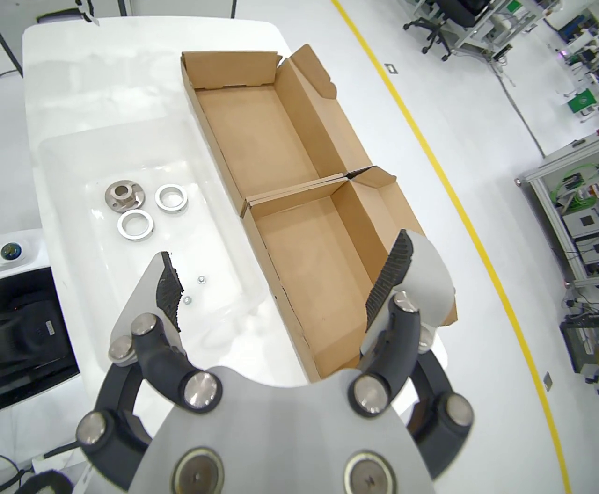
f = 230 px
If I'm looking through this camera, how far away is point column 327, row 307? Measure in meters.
Roughly 0.417 meters.
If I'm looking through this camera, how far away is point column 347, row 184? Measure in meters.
Roughly 0.448 meters.
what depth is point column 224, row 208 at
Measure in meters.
Roughly 0.408 meters.
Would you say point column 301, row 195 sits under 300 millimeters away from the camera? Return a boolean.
False
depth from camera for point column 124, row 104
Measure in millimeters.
Roughly 406 millimeters.
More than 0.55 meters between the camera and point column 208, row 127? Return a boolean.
False
